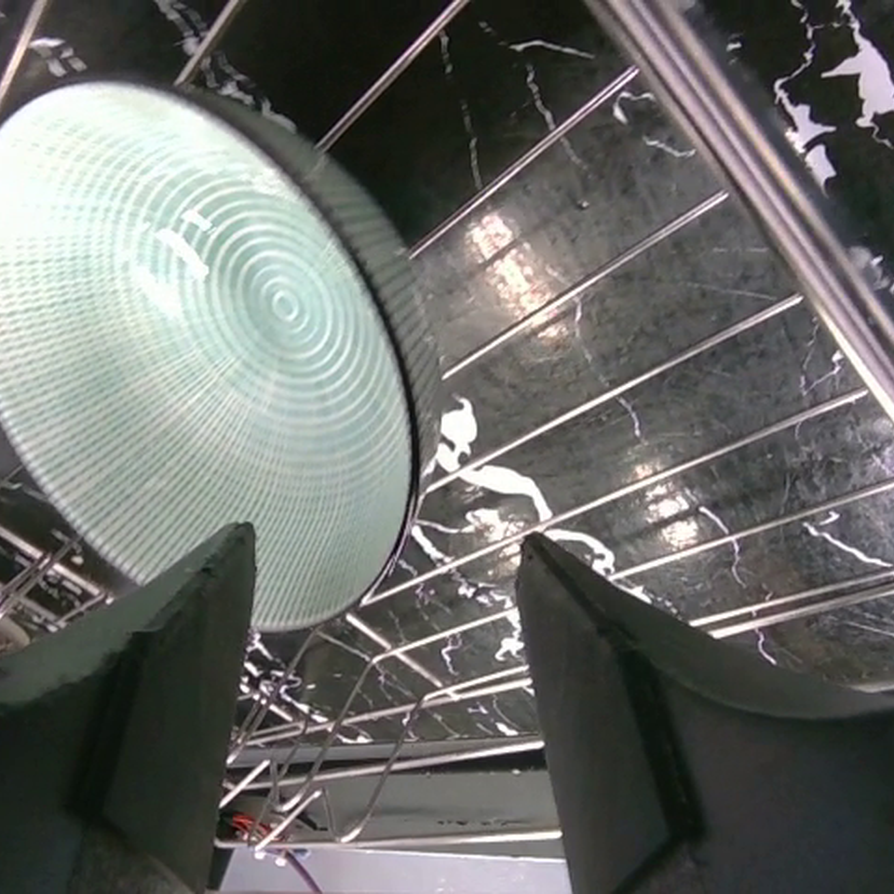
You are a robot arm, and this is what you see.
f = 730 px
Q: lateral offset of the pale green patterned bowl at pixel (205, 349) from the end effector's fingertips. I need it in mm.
left 44 millimetres
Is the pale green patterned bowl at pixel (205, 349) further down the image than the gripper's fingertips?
no
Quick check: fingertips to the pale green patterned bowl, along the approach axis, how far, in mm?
57 millimetres
